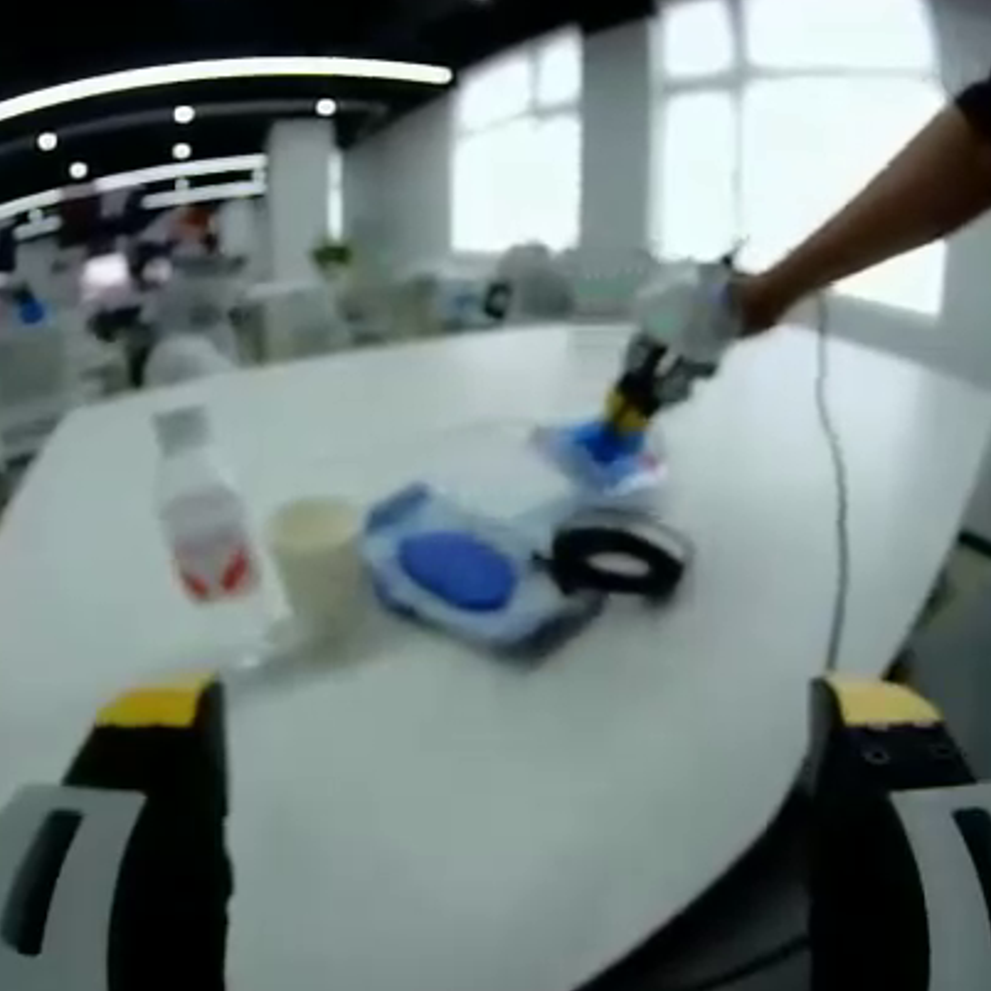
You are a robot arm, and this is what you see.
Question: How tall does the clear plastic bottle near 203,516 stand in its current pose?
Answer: 16.4 cm

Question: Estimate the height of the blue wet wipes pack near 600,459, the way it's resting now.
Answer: 7.4 cm

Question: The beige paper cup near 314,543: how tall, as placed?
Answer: 7.9 cm

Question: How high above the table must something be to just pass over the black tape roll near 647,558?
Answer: 2.4 cm

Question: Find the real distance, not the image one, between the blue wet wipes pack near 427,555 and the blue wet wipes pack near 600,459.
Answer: 18.4 cm

